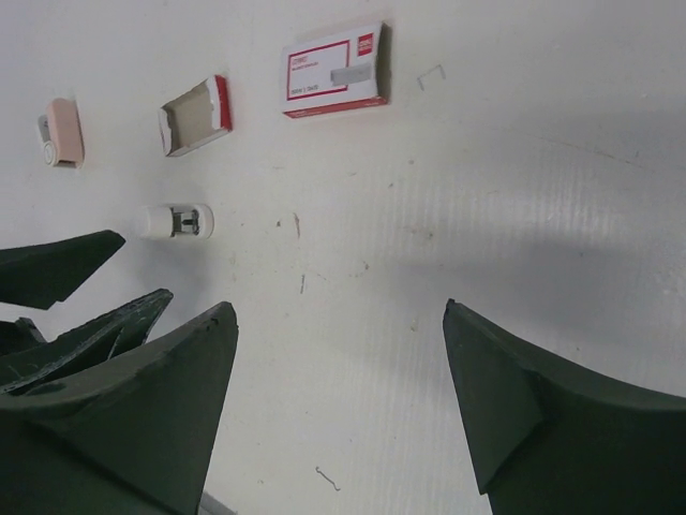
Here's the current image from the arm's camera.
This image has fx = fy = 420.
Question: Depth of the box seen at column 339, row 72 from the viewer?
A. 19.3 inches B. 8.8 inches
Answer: B

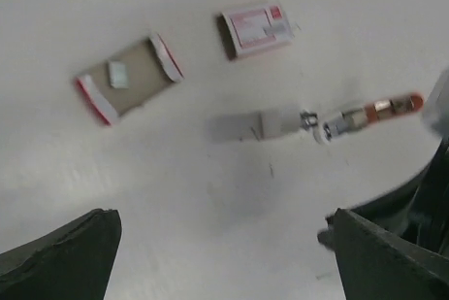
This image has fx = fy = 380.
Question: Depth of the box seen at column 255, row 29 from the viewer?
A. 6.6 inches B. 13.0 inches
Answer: B

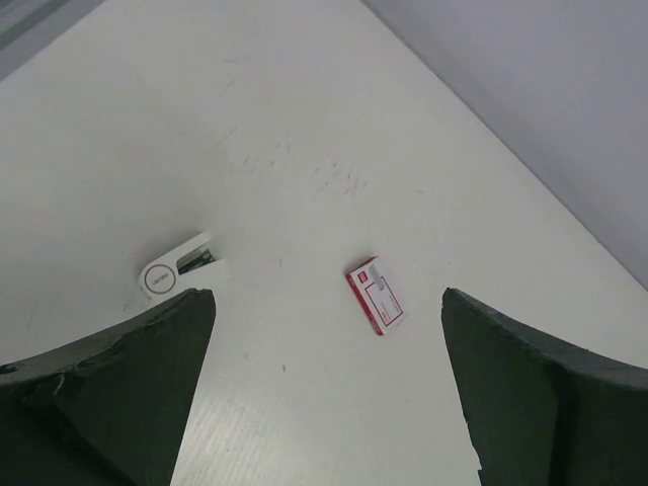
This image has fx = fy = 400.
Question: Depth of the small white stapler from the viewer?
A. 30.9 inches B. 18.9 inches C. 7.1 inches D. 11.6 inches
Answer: D

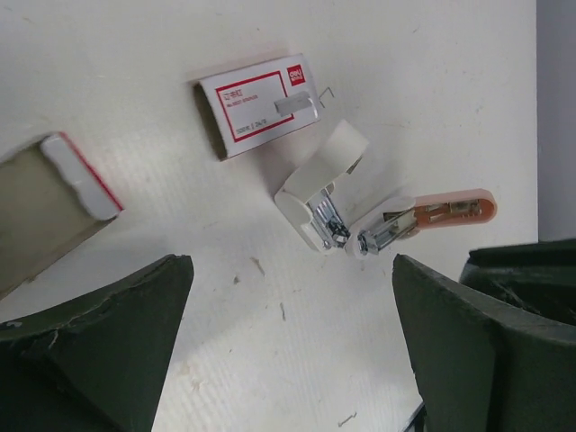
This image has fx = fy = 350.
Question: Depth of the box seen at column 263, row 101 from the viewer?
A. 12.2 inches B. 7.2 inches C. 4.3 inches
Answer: B

